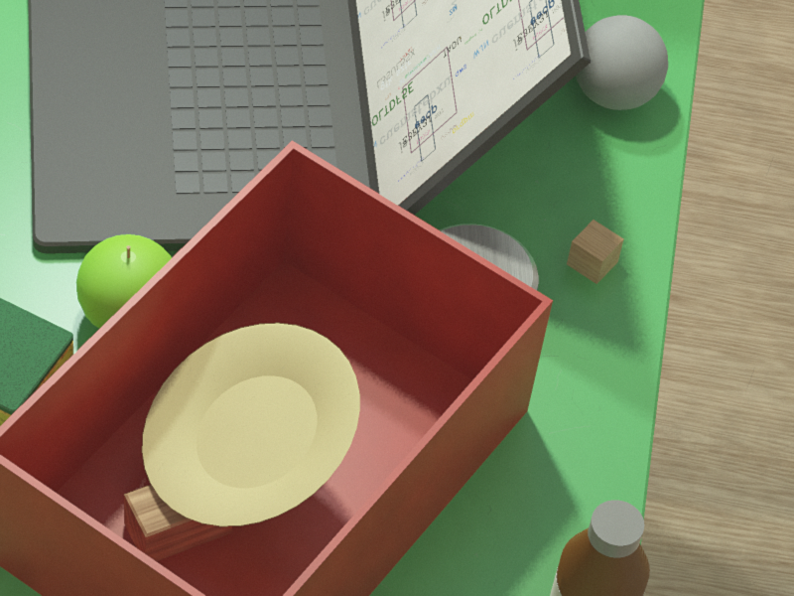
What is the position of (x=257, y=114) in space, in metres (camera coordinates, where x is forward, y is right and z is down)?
(1.783, -0.097, -0.127)

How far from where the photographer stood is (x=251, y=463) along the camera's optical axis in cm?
155.7

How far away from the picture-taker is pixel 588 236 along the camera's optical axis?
172.8 cm

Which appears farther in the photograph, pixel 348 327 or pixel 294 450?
pixel 348 327

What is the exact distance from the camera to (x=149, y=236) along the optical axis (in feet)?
5.617

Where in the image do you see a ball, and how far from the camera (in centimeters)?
[623, 63], 178.2 centimeters

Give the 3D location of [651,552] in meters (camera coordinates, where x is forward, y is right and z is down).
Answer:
(2.589, 0.257, 0.257)

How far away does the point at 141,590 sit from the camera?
146.4cm

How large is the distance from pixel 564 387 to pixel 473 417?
0.137 m

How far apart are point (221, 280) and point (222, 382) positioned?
0.082 m

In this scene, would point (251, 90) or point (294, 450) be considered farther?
point (251, 90)

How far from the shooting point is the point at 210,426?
5.190ft

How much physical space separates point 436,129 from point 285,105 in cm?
13.4

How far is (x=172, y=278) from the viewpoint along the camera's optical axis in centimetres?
157.2

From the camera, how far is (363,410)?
1654mm

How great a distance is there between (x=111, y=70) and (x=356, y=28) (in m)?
0.178

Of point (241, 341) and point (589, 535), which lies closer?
point (589, 535)

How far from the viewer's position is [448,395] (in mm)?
1667
